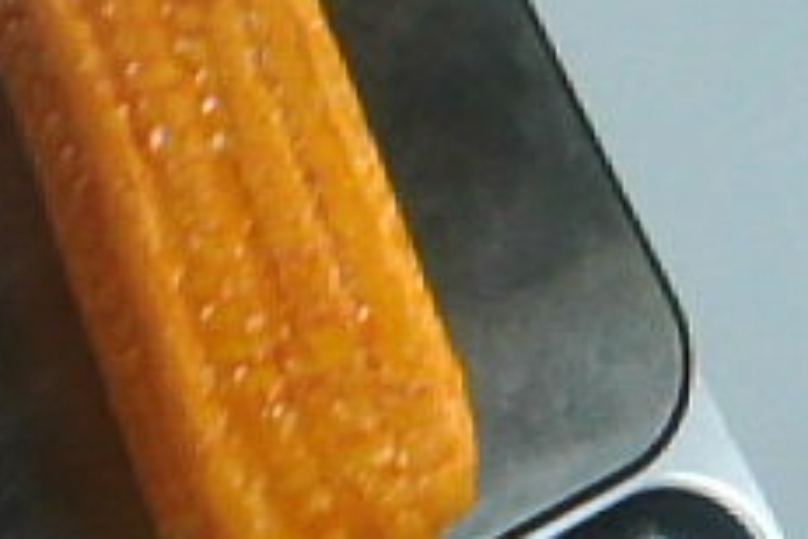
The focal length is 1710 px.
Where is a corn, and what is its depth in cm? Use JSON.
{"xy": [264, 327], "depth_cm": 20.1}
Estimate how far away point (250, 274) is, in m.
0.201
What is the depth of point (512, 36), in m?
0.264
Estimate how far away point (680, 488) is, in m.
0.276
